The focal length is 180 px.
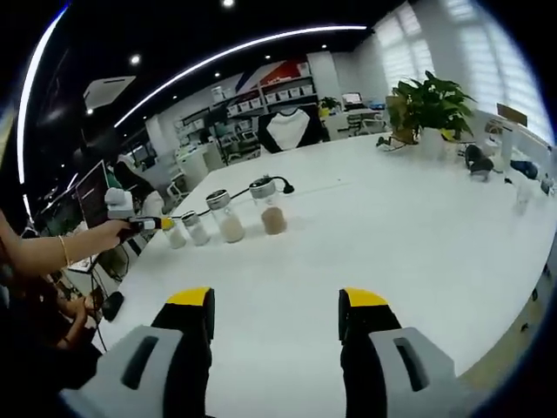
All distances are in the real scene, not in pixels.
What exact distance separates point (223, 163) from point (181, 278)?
4.053m

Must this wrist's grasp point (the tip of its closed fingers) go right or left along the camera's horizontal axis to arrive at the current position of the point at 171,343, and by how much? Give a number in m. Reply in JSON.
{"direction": "left", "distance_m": 0.052}

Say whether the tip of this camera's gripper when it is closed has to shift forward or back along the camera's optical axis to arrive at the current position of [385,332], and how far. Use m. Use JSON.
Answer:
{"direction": "back", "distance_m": 0.077}

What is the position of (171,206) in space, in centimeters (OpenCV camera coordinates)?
(-132.2, -2.5, 204.0)

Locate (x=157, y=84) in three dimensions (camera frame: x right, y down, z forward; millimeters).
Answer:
(-2793, -2952, 2897)

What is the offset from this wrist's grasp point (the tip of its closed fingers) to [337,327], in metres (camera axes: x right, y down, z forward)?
(0.072, 0.106, 0.073)

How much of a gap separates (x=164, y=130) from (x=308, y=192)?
20.231 feet

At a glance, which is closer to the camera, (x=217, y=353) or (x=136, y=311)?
(x=217, y=353)

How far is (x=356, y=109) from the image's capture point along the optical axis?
2.606 metres

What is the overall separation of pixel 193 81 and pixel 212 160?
9.469 ft

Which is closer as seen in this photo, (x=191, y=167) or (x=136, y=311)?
(x=136, y=311)

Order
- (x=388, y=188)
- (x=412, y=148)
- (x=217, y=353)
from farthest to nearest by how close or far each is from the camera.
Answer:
(x=412, y=148) → (x=388, y=188) → (x=217, y=353)

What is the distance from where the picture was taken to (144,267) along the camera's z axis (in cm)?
43.2

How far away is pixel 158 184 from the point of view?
7.207 feet

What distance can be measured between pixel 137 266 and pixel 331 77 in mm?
5229

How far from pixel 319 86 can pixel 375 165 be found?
4.521 m

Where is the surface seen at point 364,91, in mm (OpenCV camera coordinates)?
(2340, -3106, 3728)

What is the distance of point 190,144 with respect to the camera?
199.95 inches

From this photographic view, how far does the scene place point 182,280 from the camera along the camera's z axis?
0.357m

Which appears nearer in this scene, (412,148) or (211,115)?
(412,148)

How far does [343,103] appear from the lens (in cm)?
259.9

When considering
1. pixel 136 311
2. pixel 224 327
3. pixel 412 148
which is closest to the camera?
pixel 224 327

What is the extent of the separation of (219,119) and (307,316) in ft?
12.550

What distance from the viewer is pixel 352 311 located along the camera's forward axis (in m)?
0.072

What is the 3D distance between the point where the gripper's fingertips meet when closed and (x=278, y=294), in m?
0.173

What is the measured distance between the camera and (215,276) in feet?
1.150

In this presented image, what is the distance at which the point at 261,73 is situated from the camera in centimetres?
398.4
